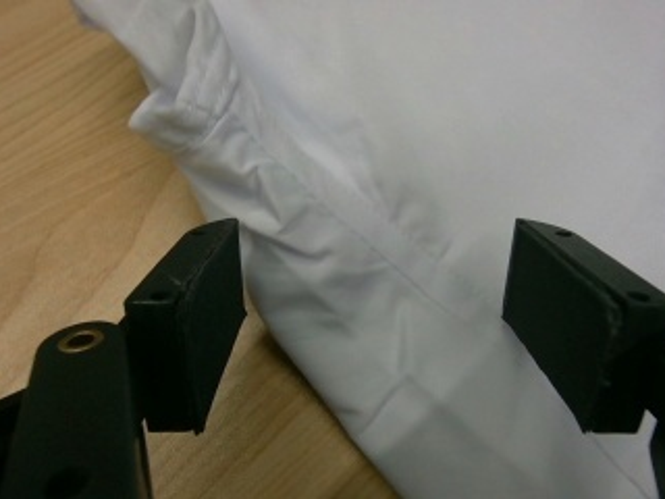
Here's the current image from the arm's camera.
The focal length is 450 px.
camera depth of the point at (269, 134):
12.5 centimeters
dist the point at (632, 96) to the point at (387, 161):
8.0 centimeters
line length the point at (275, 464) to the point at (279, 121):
8.9 centimeters
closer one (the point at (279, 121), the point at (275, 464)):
The point at (275, 464)
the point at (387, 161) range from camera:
11.6 centimeters
